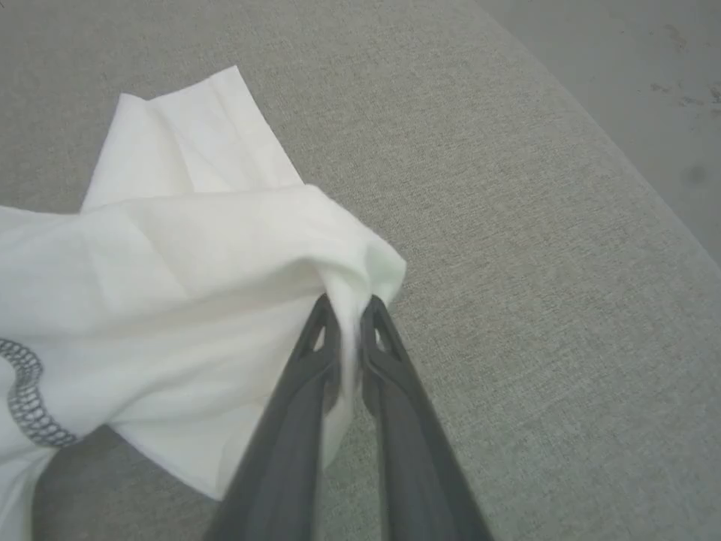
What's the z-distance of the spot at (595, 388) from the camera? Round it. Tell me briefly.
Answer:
The depth is 0.15 m.
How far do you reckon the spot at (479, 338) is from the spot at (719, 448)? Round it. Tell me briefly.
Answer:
Roughly 0.10 m.
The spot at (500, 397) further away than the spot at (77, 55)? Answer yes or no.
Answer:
no
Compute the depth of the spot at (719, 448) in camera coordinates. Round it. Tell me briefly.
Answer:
The spot at (719, 448) sits about 0.14 m away.
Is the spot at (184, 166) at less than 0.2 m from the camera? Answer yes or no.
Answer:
yes
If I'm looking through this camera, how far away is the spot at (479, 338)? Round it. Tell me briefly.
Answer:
0.15 m, roughly.
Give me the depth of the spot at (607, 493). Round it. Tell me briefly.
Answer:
Roughly 0.13 m.
